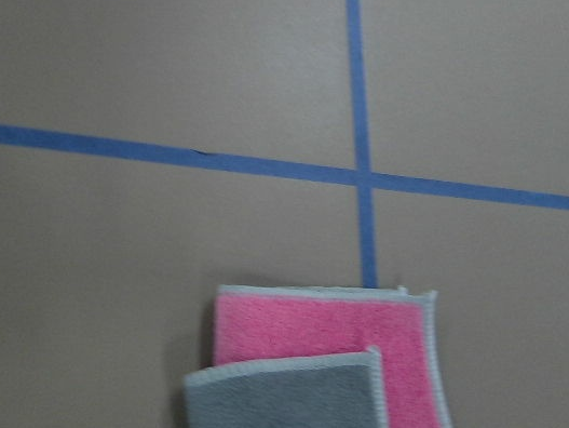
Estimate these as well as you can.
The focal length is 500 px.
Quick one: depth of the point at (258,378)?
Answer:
About 25.5 centimetres.
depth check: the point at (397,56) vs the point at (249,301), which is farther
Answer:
The point at (397,56).
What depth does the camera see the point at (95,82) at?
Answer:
About 27.2 centimetres.
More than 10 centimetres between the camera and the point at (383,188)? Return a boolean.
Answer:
True
